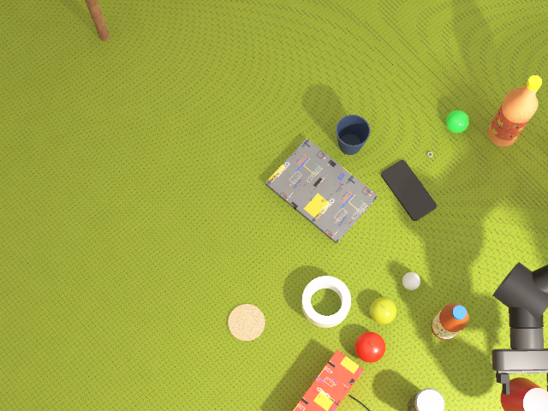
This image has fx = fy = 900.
Q1. Where along the depth axis is the book at 321,190, counting from the camera?
A. 2.2 m
B. 7.7 m
C. 4.1 m
A1. A

Q2. Depth reading at the bottle at 449,321?
A. 0.9 m
B. 4.3 m
C. 2.0 m
A2. C

Q3. Let me check the distance from the book at 321,190 to the bottle at 449,321.
A. 0.5 m
B. 0.7 m
C. 1.1 m
A3. A

Q4. What's the range from the camera to the coaster at 246,322?
A. 1.5 m
B. 2.1 m
A4. B

Q5. Along the viewing direction, how far away is pixel 538,159?
A. 2.3 m
B. 1.5 m
A5. A

Q6. The cup at 352,134 is how far from the coaster at 246,322?
A. 0.5 m
B. 0.8 m
A6. A

Q7. How much distance separates the camera from the cup at 352,134?
A. 2.3 m
B. 4.2 m
A7. A

Q8. What's the z-distance of pixel 344,217 from the camera?
A. 2.2 m
B. 1.1 m
C. 0.5 m
A8. A

